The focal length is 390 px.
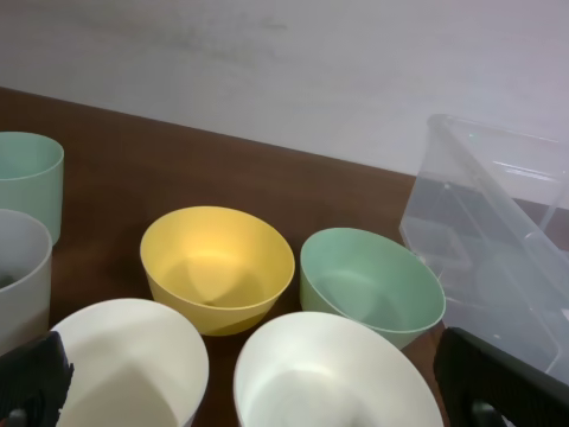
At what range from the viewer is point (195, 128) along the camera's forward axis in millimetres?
599

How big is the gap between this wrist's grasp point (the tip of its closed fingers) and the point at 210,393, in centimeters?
18.3

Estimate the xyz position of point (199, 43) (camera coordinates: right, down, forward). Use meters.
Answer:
(-0.120, -0.240, 0.534)

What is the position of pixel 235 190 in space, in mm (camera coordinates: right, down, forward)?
(-61, -28, 471)

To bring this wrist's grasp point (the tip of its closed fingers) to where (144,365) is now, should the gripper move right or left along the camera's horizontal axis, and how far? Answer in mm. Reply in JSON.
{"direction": "left", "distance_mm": 71}

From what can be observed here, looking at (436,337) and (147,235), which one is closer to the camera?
(147,235)

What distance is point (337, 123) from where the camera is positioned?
1.945 ft

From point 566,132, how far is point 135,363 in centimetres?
66.6

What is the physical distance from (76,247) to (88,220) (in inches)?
1.66

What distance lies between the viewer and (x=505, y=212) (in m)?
0.262

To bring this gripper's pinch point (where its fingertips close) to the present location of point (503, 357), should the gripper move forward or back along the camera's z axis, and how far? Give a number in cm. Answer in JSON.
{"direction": "back", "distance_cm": 1.7}

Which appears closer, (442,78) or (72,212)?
(72,212)

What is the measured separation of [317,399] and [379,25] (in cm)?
47.0

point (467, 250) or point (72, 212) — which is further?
point (72, 212)

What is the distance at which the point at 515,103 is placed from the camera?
57.7 centimetres

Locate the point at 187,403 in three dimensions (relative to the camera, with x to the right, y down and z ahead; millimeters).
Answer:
(-51, 99, 197)

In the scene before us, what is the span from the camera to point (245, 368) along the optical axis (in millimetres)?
229

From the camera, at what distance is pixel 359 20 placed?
520 millimetres

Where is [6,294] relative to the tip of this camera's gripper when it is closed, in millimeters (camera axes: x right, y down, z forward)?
(-129, 6, 84)

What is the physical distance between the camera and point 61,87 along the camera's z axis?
56.7cm

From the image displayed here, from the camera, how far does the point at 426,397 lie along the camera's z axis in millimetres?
237

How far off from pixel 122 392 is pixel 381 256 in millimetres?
251

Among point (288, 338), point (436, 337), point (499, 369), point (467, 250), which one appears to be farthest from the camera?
point (436, 337)

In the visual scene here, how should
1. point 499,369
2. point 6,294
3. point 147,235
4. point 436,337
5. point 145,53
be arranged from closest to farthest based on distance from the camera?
1. point 499,369
2. point 6,294
3. point 147,235
4. point 436,337
5. point 145,53

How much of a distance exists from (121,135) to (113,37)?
5.65 inches

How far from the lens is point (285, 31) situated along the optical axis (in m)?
0.527

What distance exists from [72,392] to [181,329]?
7.1 cm
